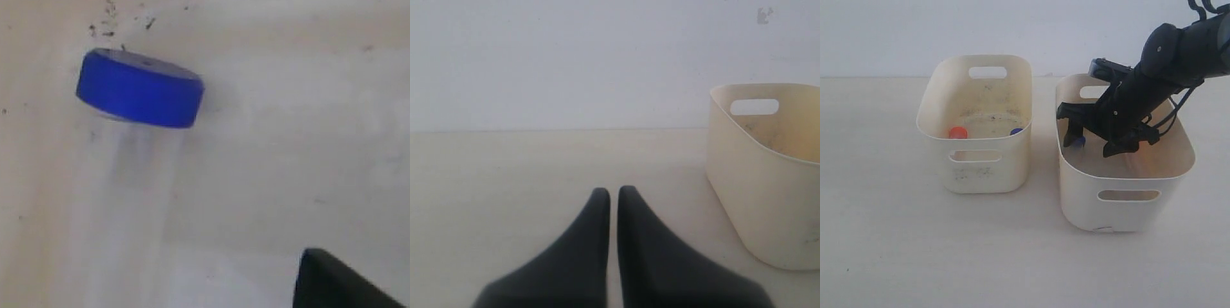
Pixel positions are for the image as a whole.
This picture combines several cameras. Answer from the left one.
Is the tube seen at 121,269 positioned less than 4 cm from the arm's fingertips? no
